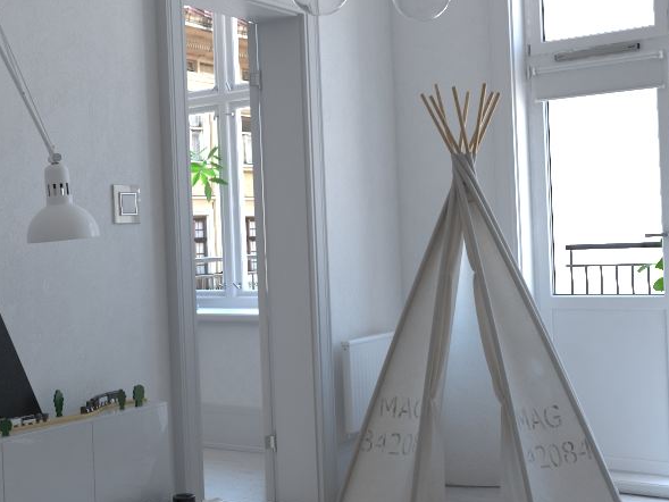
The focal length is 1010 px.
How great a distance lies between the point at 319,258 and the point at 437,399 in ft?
2.63

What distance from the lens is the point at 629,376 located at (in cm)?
443

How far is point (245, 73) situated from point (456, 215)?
231 centimetres

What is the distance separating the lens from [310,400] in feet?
13.8

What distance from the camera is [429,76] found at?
4764 millimetres

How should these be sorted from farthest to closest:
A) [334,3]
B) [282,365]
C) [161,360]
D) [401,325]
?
[282,365]
[401,325]
[161,360]
[334,3]

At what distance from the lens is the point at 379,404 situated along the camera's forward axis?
12.8 ft

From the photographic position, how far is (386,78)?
4.82m

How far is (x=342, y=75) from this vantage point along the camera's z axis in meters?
4.49

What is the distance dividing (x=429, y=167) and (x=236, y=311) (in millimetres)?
1440

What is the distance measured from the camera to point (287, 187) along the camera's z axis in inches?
167

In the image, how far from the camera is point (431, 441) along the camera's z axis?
11.9ft

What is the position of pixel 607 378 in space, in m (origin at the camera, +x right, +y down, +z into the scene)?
(1.19, 0.56, 4.49)

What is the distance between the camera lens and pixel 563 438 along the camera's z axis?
3725 millimetres

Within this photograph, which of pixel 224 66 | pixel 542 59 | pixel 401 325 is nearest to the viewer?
pixel 401 325

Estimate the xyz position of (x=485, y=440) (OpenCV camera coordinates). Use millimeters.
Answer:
(651, 817, 4398)

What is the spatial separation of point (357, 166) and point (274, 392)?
3.56 ft

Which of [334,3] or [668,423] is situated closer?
[334,3]

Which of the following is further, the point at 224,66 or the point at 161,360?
the point at 224,66

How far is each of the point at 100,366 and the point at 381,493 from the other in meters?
1.20

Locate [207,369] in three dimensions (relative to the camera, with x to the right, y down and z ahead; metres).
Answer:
(-0.71, 0.66, 5.57)

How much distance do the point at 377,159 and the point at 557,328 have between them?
1125 millimetres

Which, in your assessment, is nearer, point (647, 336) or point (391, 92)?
point (647, 336)
